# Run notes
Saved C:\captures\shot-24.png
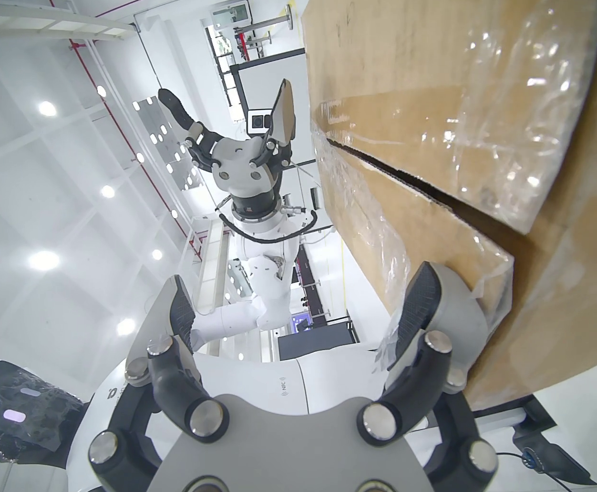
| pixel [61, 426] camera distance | 38.7 cm. |
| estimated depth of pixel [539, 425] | 47.4 cm. |
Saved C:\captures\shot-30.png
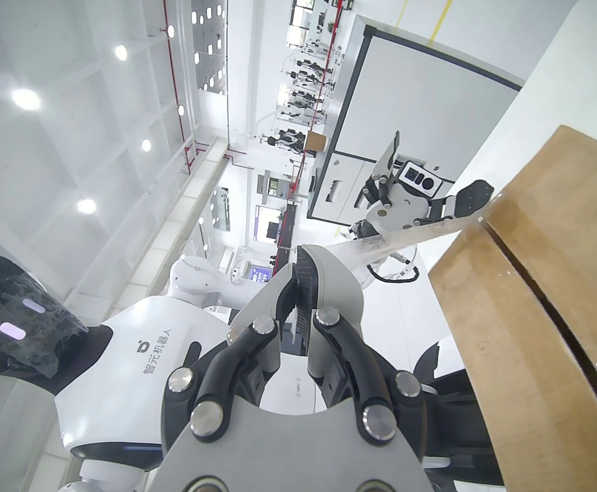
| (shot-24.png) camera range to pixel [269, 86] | 75.0 cm. |
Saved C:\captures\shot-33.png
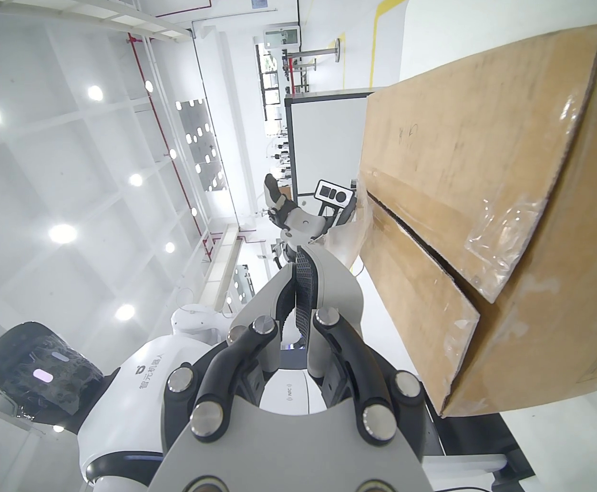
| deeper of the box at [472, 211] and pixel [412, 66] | Pixel [412, 66]. |
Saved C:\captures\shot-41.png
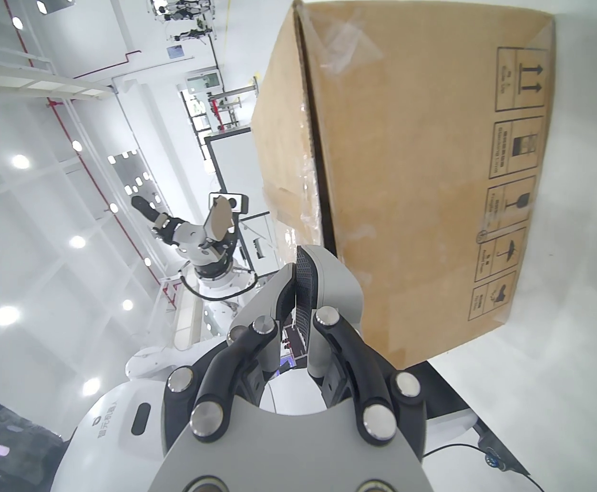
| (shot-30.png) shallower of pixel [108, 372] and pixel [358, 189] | Pixel [108, 372]. |
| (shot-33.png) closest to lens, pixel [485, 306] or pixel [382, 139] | Pixel [485, 306]. |
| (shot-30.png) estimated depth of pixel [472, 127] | 75.4 cm. |
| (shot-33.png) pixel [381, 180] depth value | 29.4 cm. |
